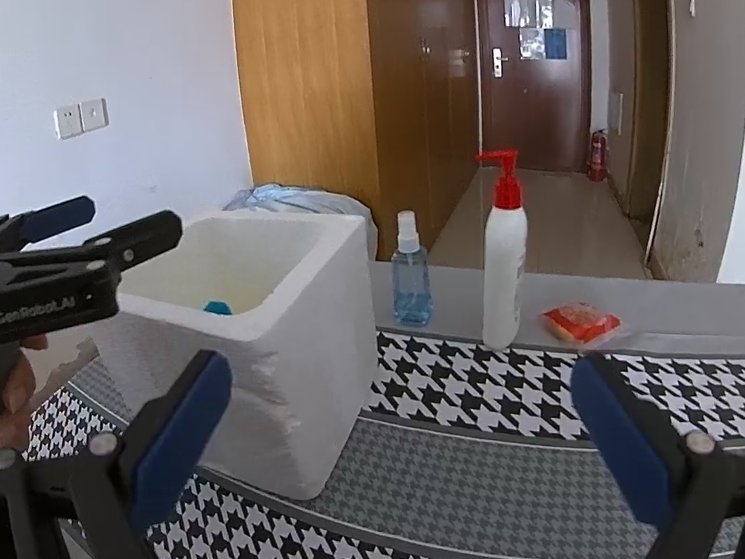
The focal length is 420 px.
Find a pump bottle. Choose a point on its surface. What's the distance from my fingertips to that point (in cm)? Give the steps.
Where the fingertips would meet: at (403, 349), depth ≈ 12.9 cm
Pump bottle: at (504, 262), depth ≈ 37.5 cm
Ahead = object depth - fingertip depth = 37.5 - 12.9 = 24.6 cm
Right of the fingertips ≈ 9.5 cm
Down from the fingertips ≈ -1.2 cm
Total distance = √(ahead² + right² + down²) = √(24.6² + 9.5² + (-1.2)²) = 26.4 cm
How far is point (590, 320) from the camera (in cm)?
40.0
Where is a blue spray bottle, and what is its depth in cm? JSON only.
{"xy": [412, 279], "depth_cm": 44.9}
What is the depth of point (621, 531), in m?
0.204
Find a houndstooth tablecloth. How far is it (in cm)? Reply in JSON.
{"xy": [467, 519], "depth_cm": 23.9}
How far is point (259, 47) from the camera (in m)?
1.447
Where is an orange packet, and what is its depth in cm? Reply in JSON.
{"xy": [581, 319], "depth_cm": 40.5}
